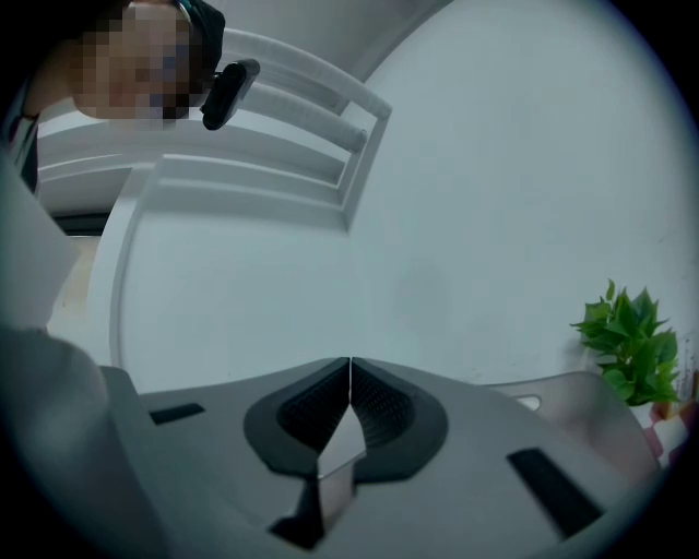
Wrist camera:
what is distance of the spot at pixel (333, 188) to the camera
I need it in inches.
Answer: about 36.1 in
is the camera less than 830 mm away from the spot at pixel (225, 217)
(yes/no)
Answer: yes
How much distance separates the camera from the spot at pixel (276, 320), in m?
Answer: about 0.521 m
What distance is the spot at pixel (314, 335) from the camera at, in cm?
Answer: about 57.5 cm
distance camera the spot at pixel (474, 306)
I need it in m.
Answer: about 0.372 m
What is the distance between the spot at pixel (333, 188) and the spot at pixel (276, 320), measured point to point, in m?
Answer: about 0.793 m
